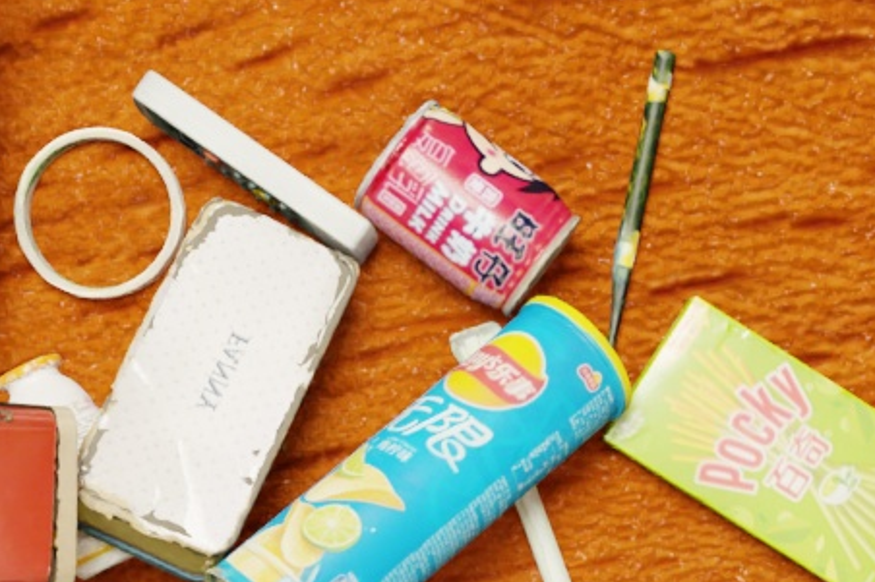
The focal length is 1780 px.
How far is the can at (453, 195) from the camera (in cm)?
86.3
